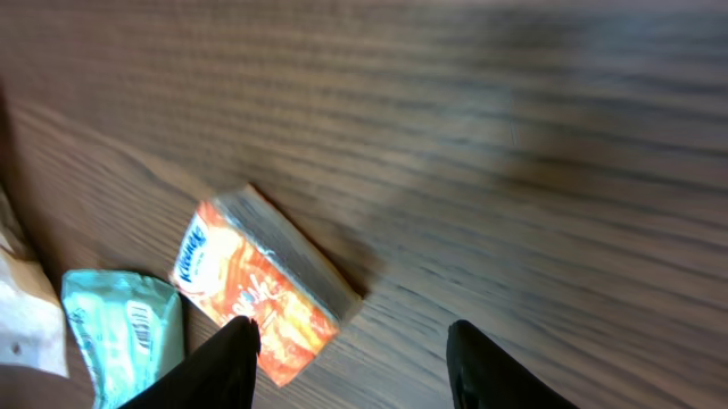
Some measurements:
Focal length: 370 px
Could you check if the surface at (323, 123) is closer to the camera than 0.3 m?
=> yes
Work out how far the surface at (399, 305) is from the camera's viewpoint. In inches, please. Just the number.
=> 6.1
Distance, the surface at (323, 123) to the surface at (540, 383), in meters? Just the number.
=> 0.112
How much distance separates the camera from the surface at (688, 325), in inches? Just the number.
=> 4.5
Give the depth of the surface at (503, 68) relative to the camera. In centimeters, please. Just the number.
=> 11.5
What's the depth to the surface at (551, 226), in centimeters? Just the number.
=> 12.2
